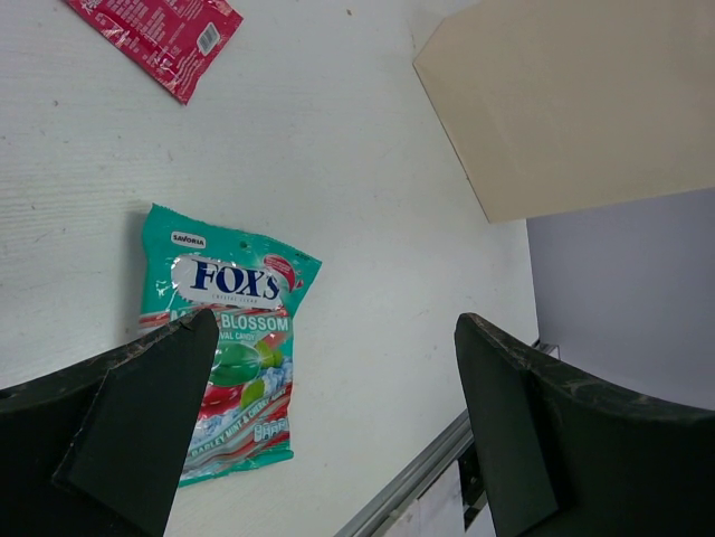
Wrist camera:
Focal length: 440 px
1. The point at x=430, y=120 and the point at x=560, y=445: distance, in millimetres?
508 mm
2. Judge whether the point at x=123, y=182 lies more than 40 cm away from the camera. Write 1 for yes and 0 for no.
0
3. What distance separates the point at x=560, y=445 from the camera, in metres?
0.075 m
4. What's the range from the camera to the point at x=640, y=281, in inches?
28.2 in
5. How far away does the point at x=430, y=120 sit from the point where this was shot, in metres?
0.531 m
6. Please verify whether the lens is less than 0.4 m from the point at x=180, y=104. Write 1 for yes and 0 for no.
1
